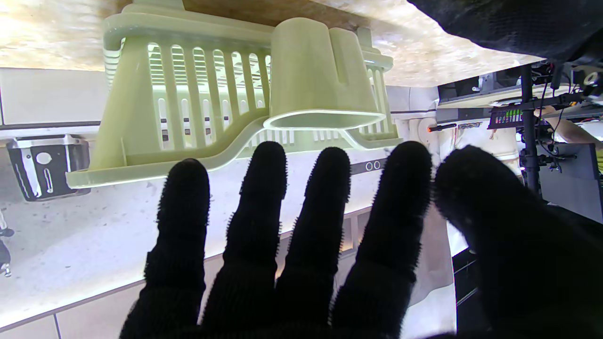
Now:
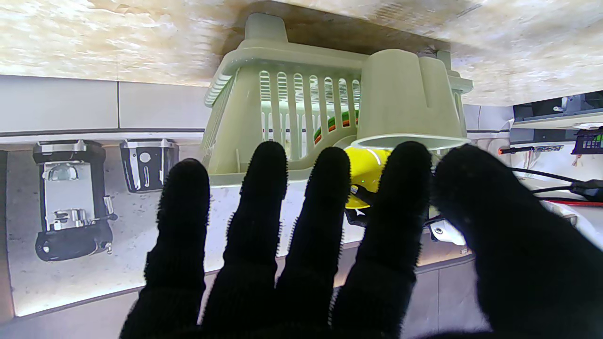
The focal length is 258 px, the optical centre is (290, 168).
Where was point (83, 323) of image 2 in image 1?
out of view
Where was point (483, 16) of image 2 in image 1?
out of view
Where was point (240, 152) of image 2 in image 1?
[126, 142]
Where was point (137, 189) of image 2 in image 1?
[38, 196]
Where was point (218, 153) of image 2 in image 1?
[100, 144]
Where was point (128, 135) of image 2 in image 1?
[17, 133]
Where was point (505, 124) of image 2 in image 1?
[432, 104]
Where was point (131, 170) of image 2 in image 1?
[26, 174]
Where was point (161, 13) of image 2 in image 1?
out of view
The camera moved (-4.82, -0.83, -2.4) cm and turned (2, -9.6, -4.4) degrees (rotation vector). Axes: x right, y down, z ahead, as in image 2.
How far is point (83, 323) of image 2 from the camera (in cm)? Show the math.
Match in image 1: out of view, so can't triangulate
Depth ≈ 48.6 cm
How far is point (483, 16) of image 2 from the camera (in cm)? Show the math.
Match in image 1: out of view, so can't triangulate
Depth ≈ 31.9 cm
